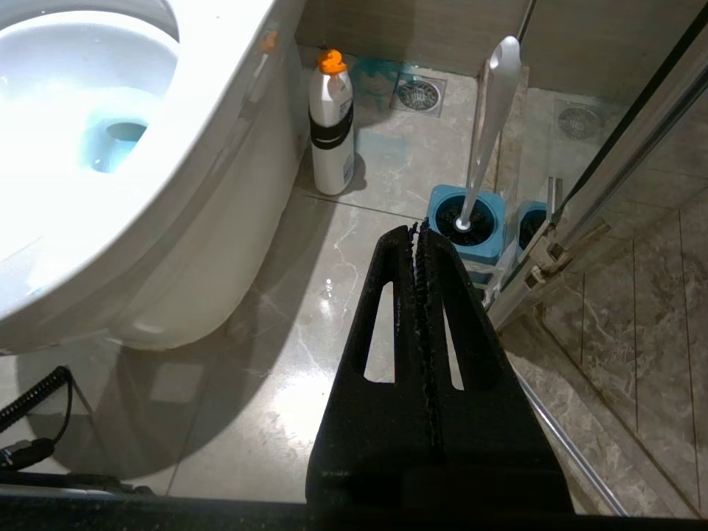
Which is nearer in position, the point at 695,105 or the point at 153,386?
the point at 695,105

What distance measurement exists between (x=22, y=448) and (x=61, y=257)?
0.33 m

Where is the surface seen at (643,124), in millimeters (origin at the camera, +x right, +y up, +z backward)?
(178, 87, -286)

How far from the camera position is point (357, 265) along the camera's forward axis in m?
0.79

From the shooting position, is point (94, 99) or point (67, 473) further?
point (67, 473)

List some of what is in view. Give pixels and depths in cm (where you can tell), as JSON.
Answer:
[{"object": "glass partition", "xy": [629, 148]}, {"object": "orange cap", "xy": [332, 63], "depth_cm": 61.7}]

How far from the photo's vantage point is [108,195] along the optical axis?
359 millimetres

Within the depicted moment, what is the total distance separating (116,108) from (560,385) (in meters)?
0.69

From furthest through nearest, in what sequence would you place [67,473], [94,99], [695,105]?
[67,473] → [94,99] → [695,105]

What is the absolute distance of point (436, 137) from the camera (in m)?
0.90

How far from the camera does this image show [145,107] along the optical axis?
588 mm

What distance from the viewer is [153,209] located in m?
0.36

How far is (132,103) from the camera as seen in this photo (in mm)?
590

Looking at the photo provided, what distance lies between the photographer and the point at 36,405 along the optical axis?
0.69 meters

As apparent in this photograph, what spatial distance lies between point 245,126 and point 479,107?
59.2cm

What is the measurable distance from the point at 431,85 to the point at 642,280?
54.1 cm

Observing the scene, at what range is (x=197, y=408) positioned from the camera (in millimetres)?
693

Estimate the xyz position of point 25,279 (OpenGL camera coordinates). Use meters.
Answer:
(-0.222, -0.010, -0.326)
